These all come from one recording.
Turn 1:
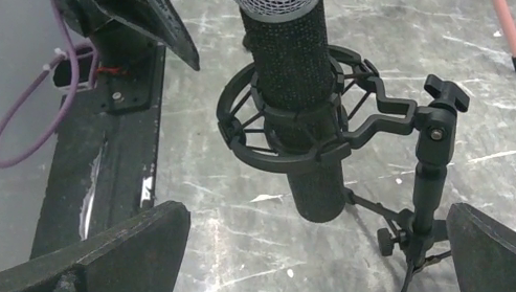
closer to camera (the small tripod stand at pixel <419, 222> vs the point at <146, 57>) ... the small tripod stand at pixel <419, 222>
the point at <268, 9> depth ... 189 mm
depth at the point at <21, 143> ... 589 mm
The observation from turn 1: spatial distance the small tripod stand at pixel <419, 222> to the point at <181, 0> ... 541 mm
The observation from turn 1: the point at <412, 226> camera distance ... 321 mm
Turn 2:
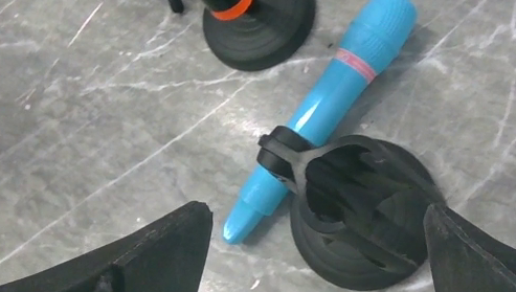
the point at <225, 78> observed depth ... 434 mm
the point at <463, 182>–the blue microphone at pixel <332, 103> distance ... 116 mm
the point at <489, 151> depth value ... 316 mm
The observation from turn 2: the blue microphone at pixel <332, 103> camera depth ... 346 mm
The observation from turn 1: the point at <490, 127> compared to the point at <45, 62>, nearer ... the point at <490, 127>
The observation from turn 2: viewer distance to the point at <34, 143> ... 510 mm
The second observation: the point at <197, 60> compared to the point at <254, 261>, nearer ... the point at <254, 261>
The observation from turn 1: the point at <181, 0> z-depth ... 717 mm
